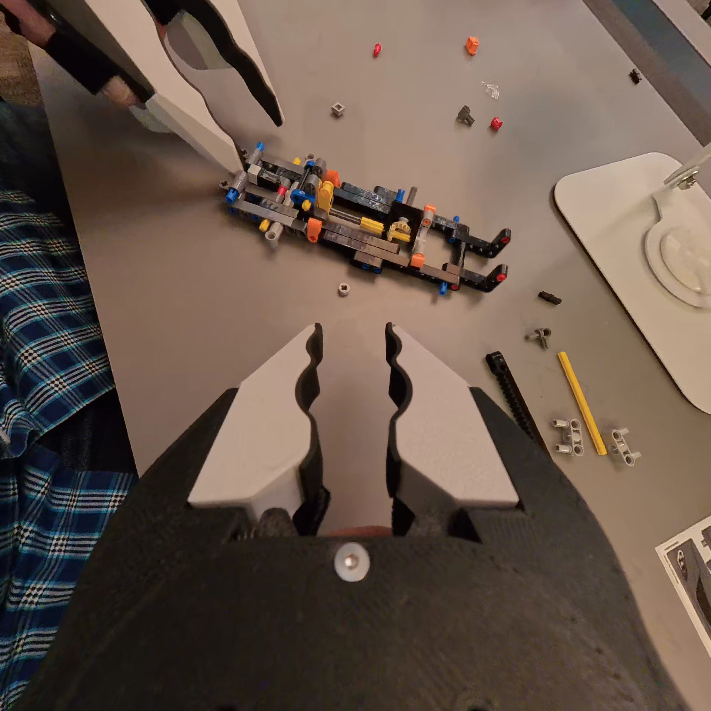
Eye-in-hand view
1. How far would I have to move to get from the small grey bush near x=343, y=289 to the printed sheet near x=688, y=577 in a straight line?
28.4 centimeters
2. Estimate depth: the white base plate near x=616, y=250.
25.1 centimeters
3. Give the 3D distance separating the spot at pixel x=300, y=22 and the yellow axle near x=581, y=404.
40.3 centimeters
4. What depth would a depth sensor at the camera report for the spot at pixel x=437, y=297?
21.6 centimeters
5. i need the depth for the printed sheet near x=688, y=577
18.5 centimeters
